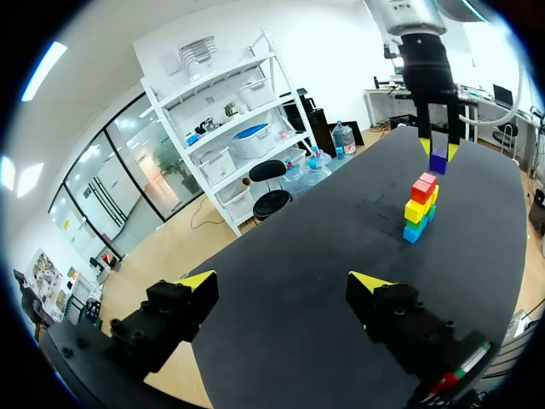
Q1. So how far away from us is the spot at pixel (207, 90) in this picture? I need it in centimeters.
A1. 140.9 centimeters.

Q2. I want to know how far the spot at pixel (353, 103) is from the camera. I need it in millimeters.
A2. 2293 millimeters.

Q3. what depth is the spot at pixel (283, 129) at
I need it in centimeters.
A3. 190.4 centimeters.

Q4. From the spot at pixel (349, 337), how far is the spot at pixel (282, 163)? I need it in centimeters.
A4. 120.2 centimeters.

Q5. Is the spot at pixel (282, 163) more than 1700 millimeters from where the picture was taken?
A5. No.

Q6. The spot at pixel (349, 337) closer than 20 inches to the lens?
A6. Yes.

